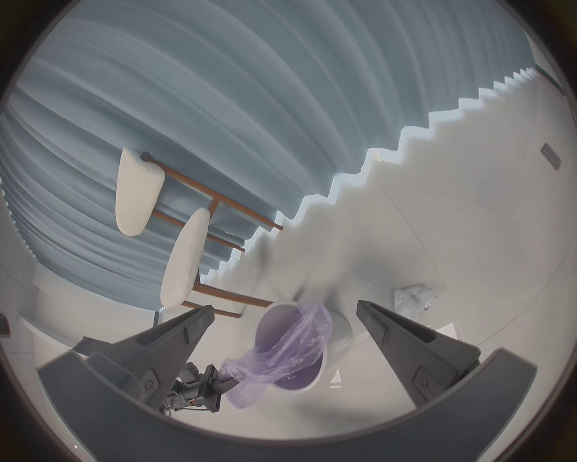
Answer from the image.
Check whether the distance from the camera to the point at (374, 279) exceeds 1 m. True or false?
False.
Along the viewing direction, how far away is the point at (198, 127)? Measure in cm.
About 42.7 cm.
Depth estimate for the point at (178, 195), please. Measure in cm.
About 65.5 cm.
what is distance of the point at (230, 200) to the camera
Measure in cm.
About 64.1 cm.
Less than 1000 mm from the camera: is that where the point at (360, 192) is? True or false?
True.
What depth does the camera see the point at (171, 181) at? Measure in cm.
About 61.5 cm.
